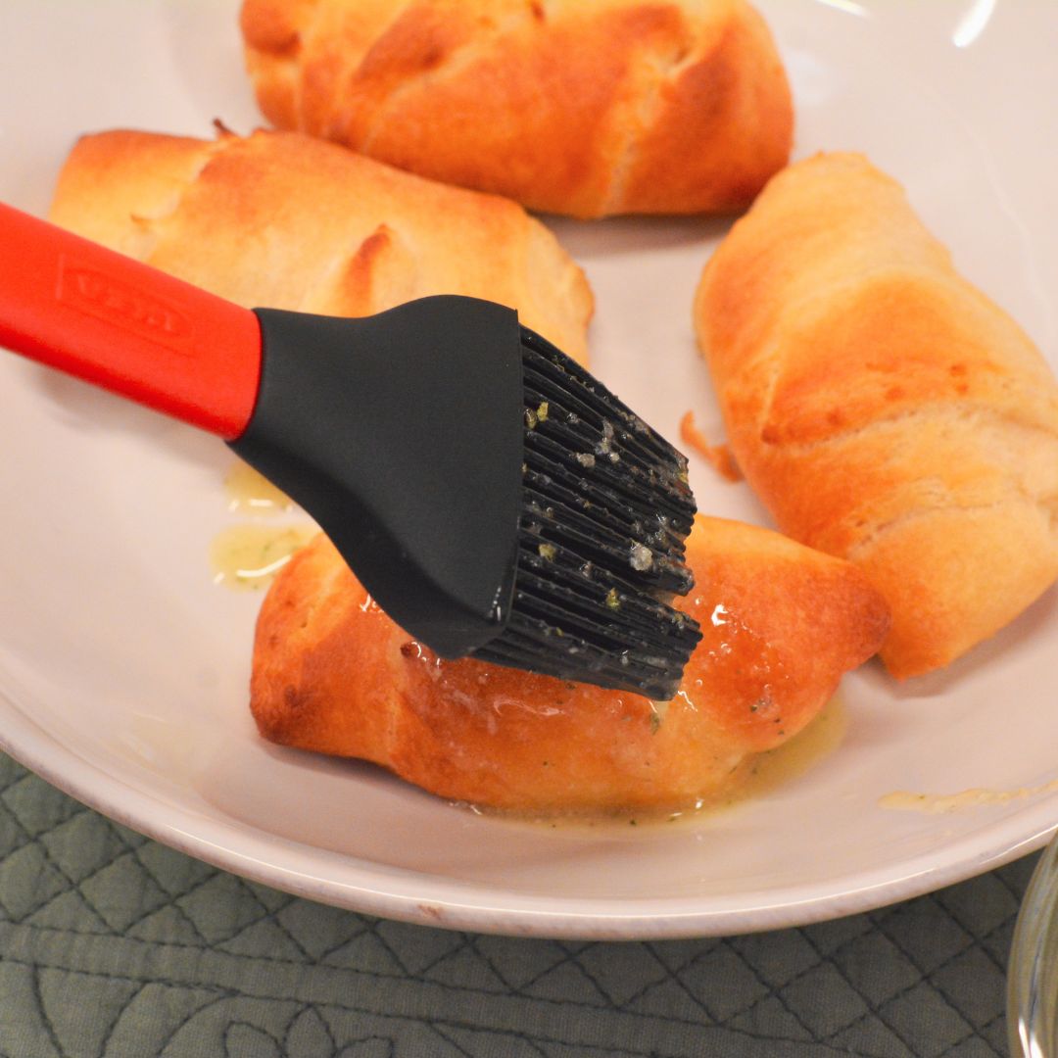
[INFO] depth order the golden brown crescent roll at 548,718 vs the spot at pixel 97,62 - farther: the spot at pixel 97,62
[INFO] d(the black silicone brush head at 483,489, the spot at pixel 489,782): 6 cm
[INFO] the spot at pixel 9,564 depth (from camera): 28 cm
